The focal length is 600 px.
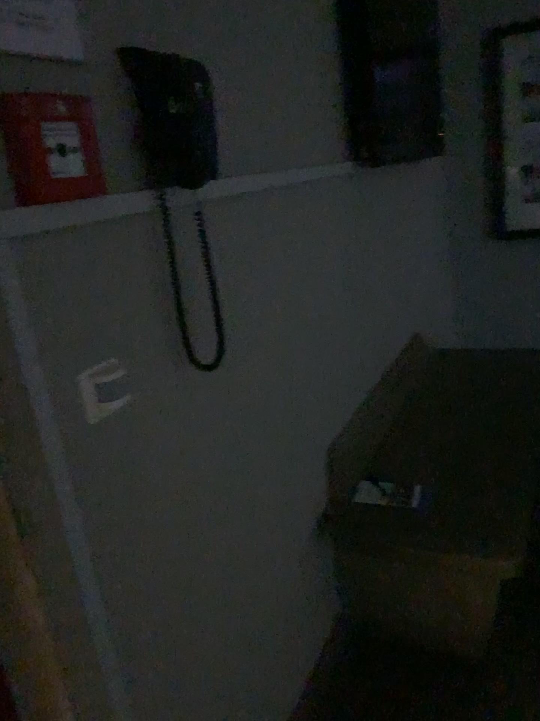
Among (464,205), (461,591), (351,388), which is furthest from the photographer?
(464,205)

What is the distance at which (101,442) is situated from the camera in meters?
0.93

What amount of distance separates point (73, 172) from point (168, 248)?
23cm

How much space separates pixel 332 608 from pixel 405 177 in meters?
2.10

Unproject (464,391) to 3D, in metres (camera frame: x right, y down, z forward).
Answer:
(0.80, 0.16, 2.46)

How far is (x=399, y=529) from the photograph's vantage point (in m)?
1.61

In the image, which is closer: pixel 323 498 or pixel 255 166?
pixel 255 166

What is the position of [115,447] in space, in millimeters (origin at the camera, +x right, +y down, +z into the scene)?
(-242, 150, 943)

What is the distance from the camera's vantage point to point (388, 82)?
7.70 ft

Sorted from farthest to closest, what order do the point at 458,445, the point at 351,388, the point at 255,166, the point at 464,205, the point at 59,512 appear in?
the point at 464,205 → the point at 351,388 → the point at 458,445 → the point at 255,166 → the point at 59,512

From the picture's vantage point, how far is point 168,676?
43.5 inches

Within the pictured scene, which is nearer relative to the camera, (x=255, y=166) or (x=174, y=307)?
(x=174, y=307)

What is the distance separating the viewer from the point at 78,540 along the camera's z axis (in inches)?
31.6

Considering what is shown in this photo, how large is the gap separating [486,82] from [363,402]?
83.8 inches

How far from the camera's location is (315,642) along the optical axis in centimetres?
180

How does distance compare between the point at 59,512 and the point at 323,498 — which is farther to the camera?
the point at 323,498

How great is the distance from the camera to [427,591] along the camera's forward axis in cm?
175

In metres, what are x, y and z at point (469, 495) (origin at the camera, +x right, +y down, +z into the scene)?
(0.58, 0.41, 1.72)

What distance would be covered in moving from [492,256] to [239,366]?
8.84 feet

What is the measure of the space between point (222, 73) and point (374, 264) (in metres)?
1.31

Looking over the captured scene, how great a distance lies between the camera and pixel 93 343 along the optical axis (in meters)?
0.91

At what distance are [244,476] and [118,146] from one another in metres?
0.79

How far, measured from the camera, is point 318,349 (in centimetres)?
185
